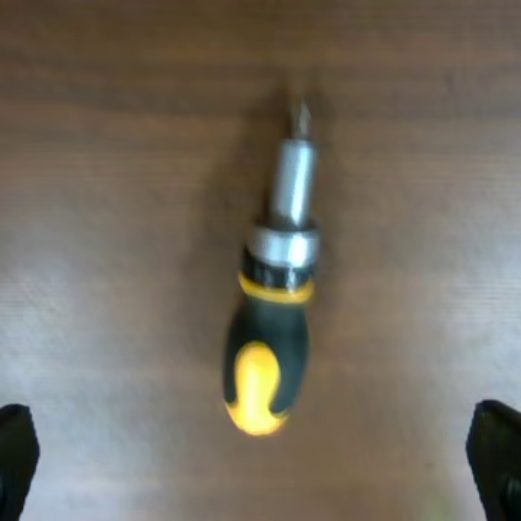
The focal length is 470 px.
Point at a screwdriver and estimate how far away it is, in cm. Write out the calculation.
Position in the image: (269, 335)
Edges: (252, 435), (306, 109)
Span in the image = sqrt((306 - 252)^2 + (435 - 109)^2) = 330 px
Physical span ≈ 11.6 cm
Distance from the camera = focal length * physical span / span in the image = 470 * 11.6 / 330 = 16.5 cm
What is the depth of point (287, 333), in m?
0.15
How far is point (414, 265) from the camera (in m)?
0.17
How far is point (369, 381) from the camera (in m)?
0.20
